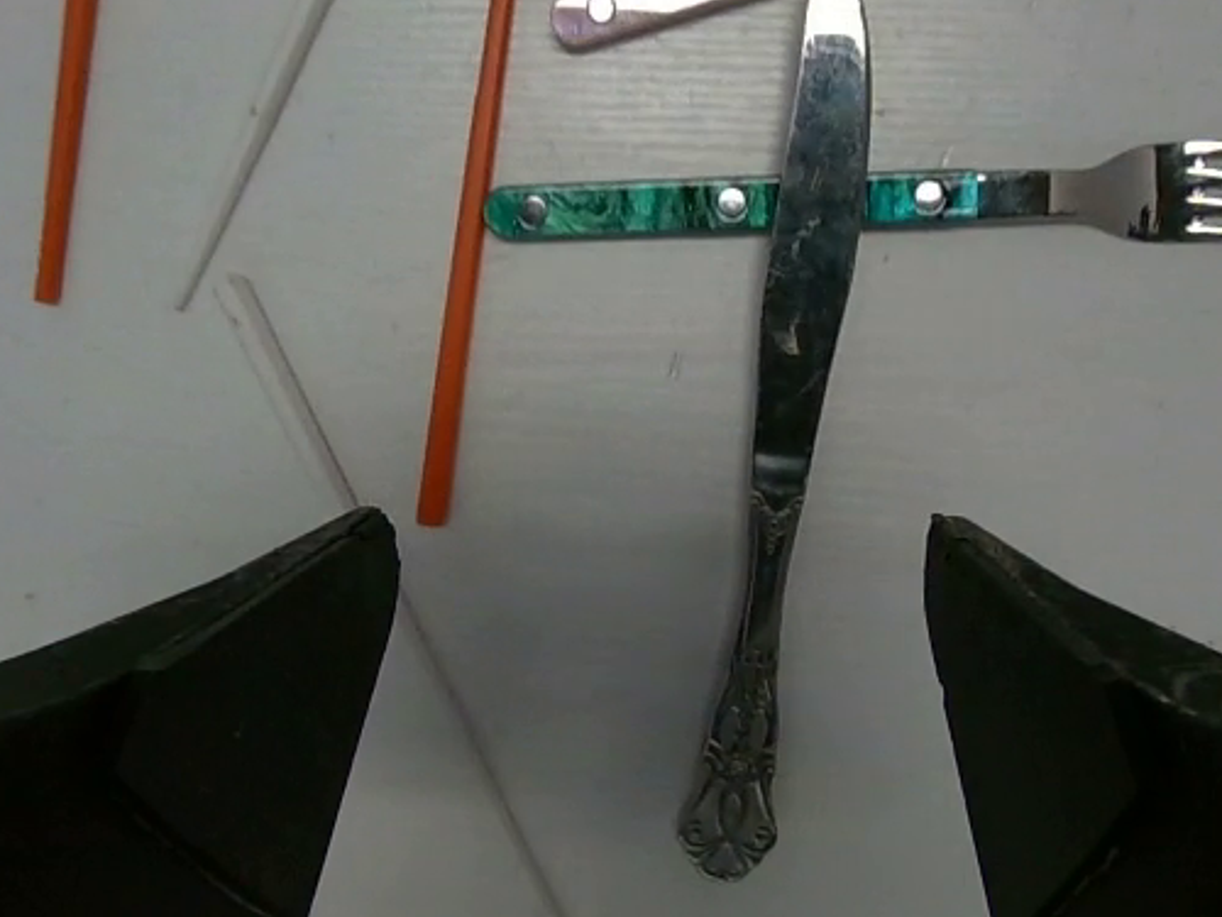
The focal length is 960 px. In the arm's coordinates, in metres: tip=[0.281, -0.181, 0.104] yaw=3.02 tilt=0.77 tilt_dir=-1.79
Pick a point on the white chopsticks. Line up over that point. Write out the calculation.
White chopsticks: at (296, 62)
Going straight down, the gripper lands at: (637, 448)
Offset right in the picture ≈ -0.079 m
Offset up in the picture ≈ 0.091 m
Picture right, in the arm's axes = (cos(yaw), sin(yaw)) = (cos(3.02), sin(3.02)) = (-0.993, 0.121)
Picture up, in the arm's axes = (-sin(yaw), cos(yaw)) = (-0.121, -0.993)
Move = offset right · picture right + offset up · picture up = -0.079 · (-0.993, 0.121) + 0.091 · (-0.121, -0.993) = (0.067, -0.100) m
Target = tip + move = (0.281, -0.181) + (0.067, -0.100) = (0.348, -0.281) m
Distance to move = √(0.067² + (-0.100)²) = 0.120 m
Lined up before moving (within 0.02 m)? 0.120 ≥ 0.02, so no
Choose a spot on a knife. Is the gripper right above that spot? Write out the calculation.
Knife: at (795, 319)
Going straight down, the gripper lands at: (637, 448)
Offset right in the picture ≈ 0.037 m
Offset up in the picture ≈ 0.032 m
Picture right, in the arm's axes = (cos(yaw), sin(yaw)) = (cos(3.02), sin(3.02)) = (-0.993, 0.121)
Picture up, in the arm's axes = (-sin(yaw), cos(yaw)) = (-0.121, -0.993)
Move = offset right · picture right + offset up · picture up = 0.037 · (-0.993, 0.121) + 0.032 · (-0.121, -0.993) = (-0.041, -0.027) m
Target = tip + move = (0.281, -0.181) + (-0.041, -0.027) = (0.240, -0.208) m
Distance to move = √((-0.041)² + (-0.027)²) = 0.049 m
Lined up (within 0.02 m)? 0.049 ≥ 0.02, so no
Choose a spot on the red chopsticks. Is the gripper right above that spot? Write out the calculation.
Red chopsticks: at (477, 172)
Going straight down, the gripper lands at: (637, 448)
Offset right in the picture ≈ -0.037 m
Offset up in the picture ≈ 0.067 m
Picture right, in the arm's axes = (cos(yaw), sin(yaw)) = (cos(3.02), sin(3.02)) = (-0.993, 0.121)
Picture up, in the arm's axes = (-sin(yaw), cos(yaw)) = (-0.121, -0.993)
Move = offset right · picture right + offset up · picture up = -0.037 · (-0.993, 0.121) + 0.067 · (-0.121, -0.993) = (0.029, -0.071) m
Target = tip + move = (0.281, -0.181) + (0.029, -0.071) = (0.310, -0.252) m
Distance to move = √(0.029² + (-0.071)²) = 0.077 m
Lined up (within 0.02 m)? 0.077 ≥ 0.02, so no
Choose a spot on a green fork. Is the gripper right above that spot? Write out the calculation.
Green fork: at (905, 201)
Going straight down, the gripper lands at: (637, 448)
Offset right in the picture ≈ 0.063 m
Offset up in the picture ≈ 0.060 m
Picture right, in the arm's axes = (cos(yaw), sin(yaw)) = (cos(3.02), sin(3.02)) = (-0.993, 0.121)
Picture up, in the arm's axes = (-sin(yaw), cos(yaw)) = (-0.121, -0.993)
Move = offset right · picture right + offset up · picture up = 0.063 · (-0.993, 0.121) + 0.060 · (-0.121, -0.993) = (-0.070, -0.052) m
Target = tip + move = (0.281, -0.181) + (-0.070, -0.052) = (0.211, -0.233) m
Distance to move = √((-0.070)² + (-0.052)²) = 0.087 m
Lined up (within 0.02 m)? 0.087 ≥ 0.02, so no
